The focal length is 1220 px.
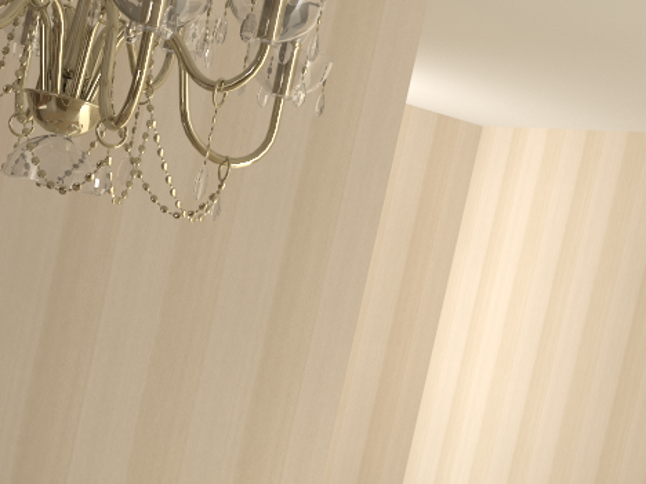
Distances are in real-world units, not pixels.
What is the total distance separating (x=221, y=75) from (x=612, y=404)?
9.08 ft

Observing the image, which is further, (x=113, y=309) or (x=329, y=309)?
(x=329, y=309)

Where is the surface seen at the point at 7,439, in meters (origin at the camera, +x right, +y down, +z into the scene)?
(-0.82, 0.51, 3.21)

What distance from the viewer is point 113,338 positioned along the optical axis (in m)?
3.31

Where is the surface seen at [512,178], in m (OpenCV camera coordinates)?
(0.99, -0.33, 6.37)

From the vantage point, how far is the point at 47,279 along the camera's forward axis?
10.6 feet

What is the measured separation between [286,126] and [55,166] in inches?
87.5

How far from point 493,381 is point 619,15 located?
306 centimetres

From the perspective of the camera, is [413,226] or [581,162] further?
[413,226]

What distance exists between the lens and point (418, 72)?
5313 mm

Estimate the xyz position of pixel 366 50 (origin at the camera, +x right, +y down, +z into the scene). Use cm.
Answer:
(13, -55, 355)

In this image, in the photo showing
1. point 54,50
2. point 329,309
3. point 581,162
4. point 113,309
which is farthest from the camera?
point 581,162

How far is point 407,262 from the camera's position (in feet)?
21.7

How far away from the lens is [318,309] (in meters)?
3.56

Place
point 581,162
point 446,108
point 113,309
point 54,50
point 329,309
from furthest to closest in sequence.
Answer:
point 446,108
point 581,162
point 329,309
point 113,309
point 54,50

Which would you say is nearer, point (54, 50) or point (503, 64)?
point (54, 50)

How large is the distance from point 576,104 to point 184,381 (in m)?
2.48

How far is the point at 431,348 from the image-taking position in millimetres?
6721

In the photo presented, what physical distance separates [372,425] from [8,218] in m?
3.75

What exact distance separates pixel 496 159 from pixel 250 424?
3.38 m

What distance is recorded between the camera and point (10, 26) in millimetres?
1483

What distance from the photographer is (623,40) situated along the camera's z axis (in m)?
3.72

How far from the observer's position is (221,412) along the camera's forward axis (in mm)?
3465
